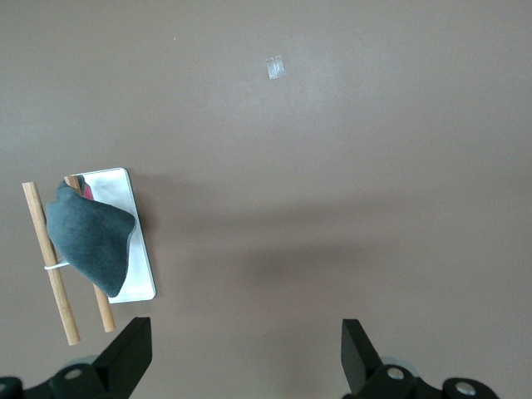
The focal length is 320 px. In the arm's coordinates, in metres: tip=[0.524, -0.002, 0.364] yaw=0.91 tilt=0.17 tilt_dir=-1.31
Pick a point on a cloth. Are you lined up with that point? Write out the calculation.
Cloth: pixel (91, 232)
Going straight down, the gripper lands at: (286, 189)
Error right in the picture ≈ -0.253 m
Error up in the picture ≈ -0.032 m
Picture right, in the arm's axes = (cos(yaw), sin(yaw)) = (cos(0.91), sin(0.91)) = (0.614, 0.790)
Picture up, in the arm's axes = (-sin(yaw), cos(yaw)) = (-0.790, 0.614)
Move = error right × picture right + error up × picture up = -0.253 × (0.614, 0.790) + (-0.032) × (-0.790, 0.614) = (-0.130, -0.220) m
New position = tip + move = (0.524, -0.002) + (-0.130, -0.220) = (0.394, -0.222) m
Length of the move = √((-0.130)² + (-0.220)²) = 0.256 m
Lined up (within 0.02 m)? 0.256 ≥ 0.02, so no
